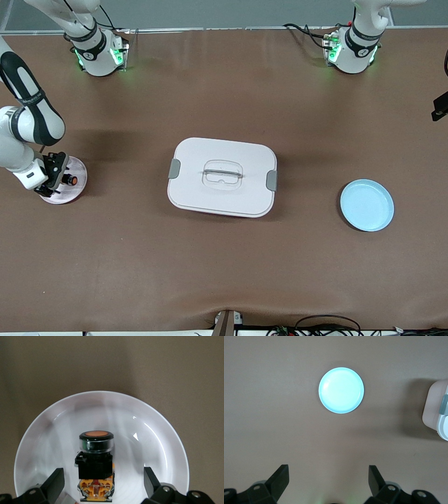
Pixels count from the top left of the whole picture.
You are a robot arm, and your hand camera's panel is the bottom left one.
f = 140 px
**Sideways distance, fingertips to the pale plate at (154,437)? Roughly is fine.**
6 cm right.

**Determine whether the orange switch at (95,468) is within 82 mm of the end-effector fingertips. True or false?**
True.

